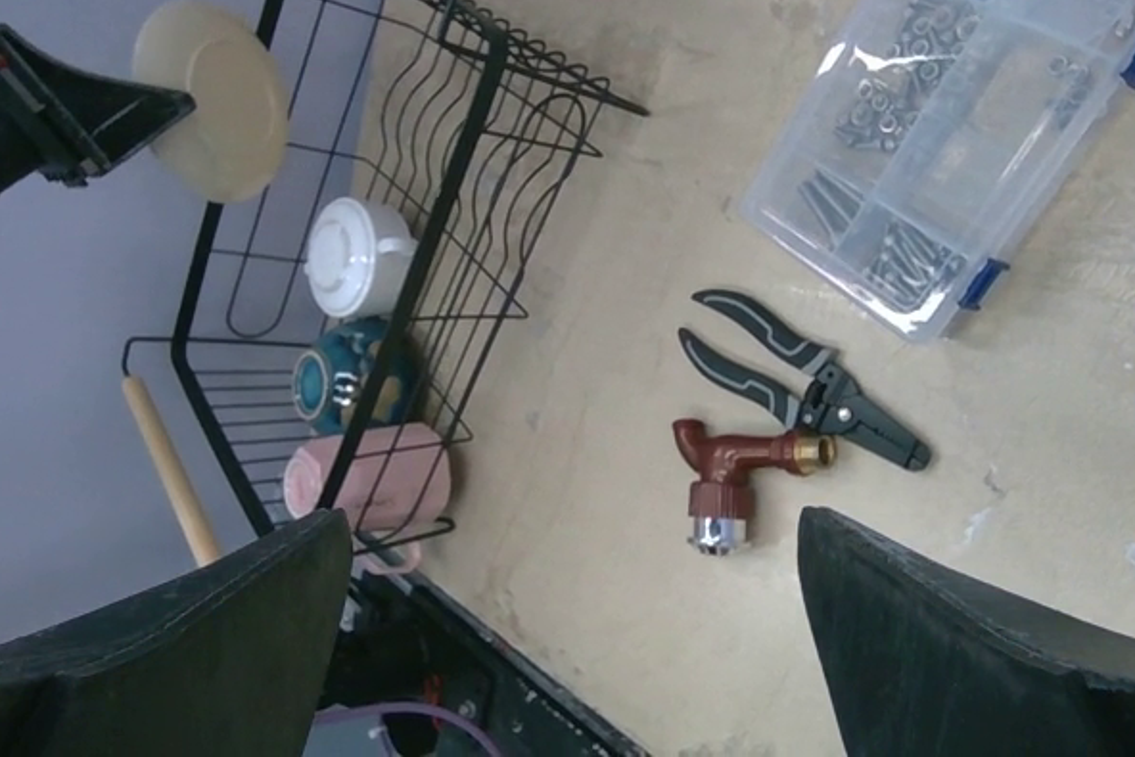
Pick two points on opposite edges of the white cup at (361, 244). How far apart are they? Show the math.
True size ≈ 10.7 cm
Edge pixels: (337, 318), (375, 203)
Apparent size = √((375 − 337)² + (318 − 203)²) = 121 px
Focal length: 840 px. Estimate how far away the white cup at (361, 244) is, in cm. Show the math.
Depth = focal length × true size / apparent size = 840 × 10.7 / 121 = 74.3 cm
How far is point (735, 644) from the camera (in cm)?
51.6
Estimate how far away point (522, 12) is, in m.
0.693
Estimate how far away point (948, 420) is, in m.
0.433
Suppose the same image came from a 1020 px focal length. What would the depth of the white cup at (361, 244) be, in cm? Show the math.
Depth = focal length × true size / apparent size = 1020 × 10.7 / 121 = 90.2 cm
